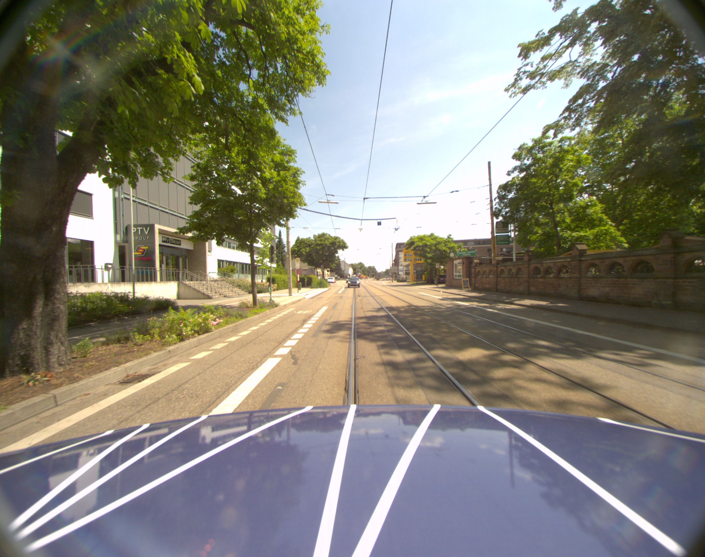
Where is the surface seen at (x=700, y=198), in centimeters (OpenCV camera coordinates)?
(1569, -373, 1120)

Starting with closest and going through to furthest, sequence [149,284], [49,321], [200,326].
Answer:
[49,321] < [200,326] < [149,284]

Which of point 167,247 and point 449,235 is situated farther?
point 449,235

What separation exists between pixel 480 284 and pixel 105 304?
78.2 feet

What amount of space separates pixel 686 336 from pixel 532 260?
10012 mm

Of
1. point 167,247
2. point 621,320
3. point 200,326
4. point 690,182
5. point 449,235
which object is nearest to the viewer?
point 200,326

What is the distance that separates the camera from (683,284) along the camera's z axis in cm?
823

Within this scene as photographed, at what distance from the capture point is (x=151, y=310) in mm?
11074

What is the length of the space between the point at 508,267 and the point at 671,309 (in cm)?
950

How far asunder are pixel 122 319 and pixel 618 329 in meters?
17.5

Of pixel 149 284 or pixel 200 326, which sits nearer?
pixel 200 326

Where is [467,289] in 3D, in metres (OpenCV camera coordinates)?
(11.37, 0.80, 24.78)

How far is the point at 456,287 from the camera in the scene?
28384 millimetres

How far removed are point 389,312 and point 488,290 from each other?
1316 centimetres

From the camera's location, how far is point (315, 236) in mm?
43908

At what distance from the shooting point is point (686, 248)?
8274mm

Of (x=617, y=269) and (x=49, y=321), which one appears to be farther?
(x=617, y=269)

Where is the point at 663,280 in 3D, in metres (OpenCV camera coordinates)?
(10.93, -0.04, 8.75)

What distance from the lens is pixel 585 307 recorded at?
35.8 feet

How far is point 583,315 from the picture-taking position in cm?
929

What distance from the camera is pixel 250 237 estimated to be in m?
12.3

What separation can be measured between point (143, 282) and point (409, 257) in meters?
44.7

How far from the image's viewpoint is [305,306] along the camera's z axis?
1489 centimetres
